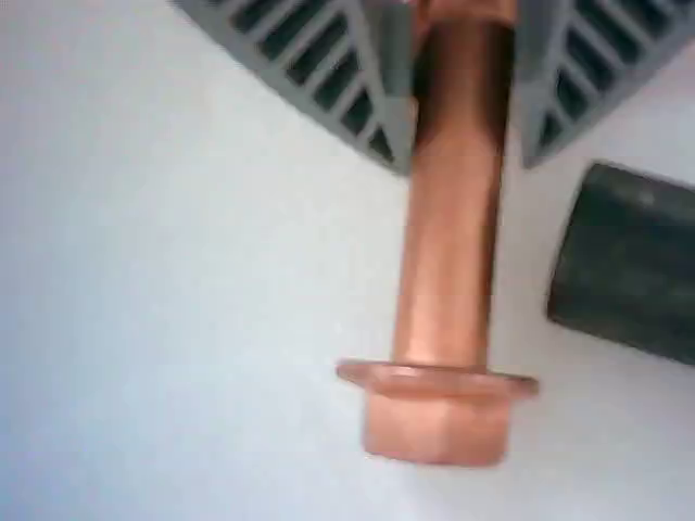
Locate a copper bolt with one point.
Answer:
(450,270)

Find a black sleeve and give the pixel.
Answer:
(630, 270)

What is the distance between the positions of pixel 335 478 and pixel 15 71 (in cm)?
15.4

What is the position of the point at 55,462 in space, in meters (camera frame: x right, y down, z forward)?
(-0.100, 0.069, 0.168)

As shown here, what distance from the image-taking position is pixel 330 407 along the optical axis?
15.9 centimetres

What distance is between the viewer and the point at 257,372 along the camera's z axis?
0.510 ft

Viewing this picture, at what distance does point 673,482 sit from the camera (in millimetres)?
167

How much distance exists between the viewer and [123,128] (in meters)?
0.131

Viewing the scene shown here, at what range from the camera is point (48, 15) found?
0.403 ft

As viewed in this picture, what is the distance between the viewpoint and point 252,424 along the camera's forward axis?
162 mm

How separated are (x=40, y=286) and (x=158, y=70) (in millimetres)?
74

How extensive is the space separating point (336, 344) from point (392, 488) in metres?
0.059

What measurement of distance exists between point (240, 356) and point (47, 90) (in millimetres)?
91

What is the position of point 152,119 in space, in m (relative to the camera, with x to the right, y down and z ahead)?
(-0.051, -0.037, 0.130)

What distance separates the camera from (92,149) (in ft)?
0.436

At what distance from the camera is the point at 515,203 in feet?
0.453
